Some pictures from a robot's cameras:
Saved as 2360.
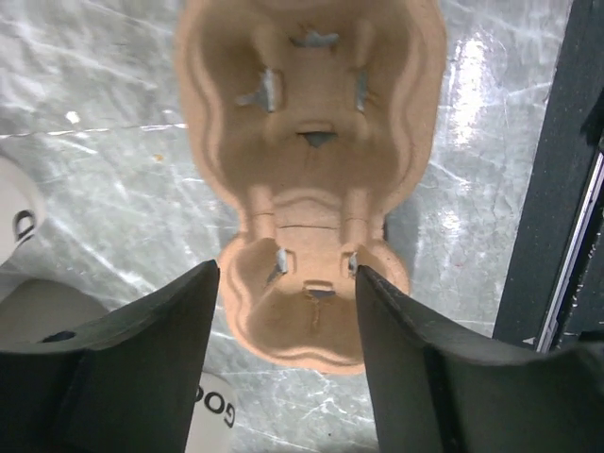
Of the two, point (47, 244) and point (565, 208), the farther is point (47, 244).
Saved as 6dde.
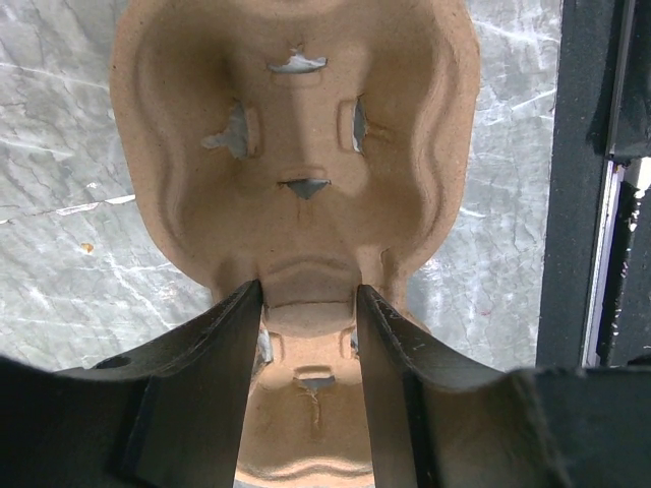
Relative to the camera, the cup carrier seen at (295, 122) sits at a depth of 15.1 centimeters.
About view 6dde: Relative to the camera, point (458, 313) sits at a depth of 20.4 centimeters.
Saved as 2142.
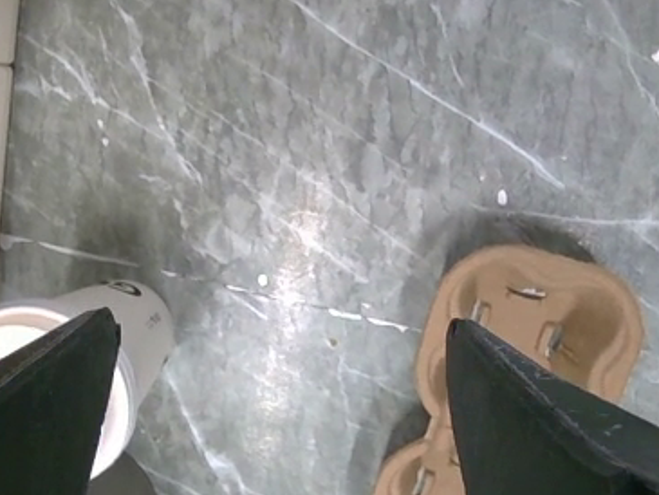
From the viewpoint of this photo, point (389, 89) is 38.4 centimeters away.
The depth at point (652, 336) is 39.6 centimeters.
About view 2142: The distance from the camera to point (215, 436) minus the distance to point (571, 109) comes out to 5.8 centimeters.
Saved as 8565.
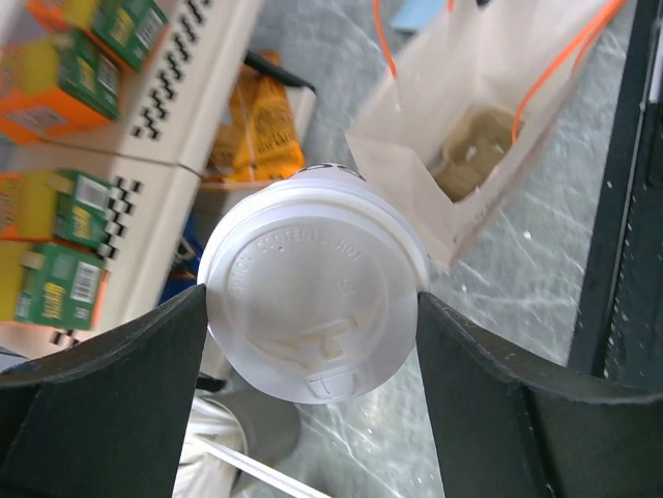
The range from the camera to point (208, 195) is 64.1 centimeters.
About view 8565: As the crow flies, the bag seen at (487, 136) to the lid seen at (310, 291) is 49.7 centimeters.
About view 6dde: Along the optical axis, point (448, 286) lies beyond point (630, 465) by 16.7 centimeters.
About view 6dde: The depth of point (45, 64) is 14.4 centimeters.
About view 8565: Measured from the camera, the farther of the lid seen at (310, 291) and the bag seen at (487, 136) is the bag.
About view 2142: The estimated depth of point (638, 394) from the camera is 40.3 centimeters.
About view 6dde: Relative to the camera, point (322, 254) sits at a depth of 13.9 centimeters.
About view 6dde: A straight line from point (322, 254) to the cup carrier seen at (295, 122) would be 5.2 centimeters long.
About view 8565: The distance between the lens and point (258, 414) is 45.8 centimeters.
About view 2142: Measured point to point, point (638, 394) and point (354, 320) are 16.5 centimeters apart.
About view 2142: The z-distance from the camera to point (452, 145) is 38.6 centimeters.
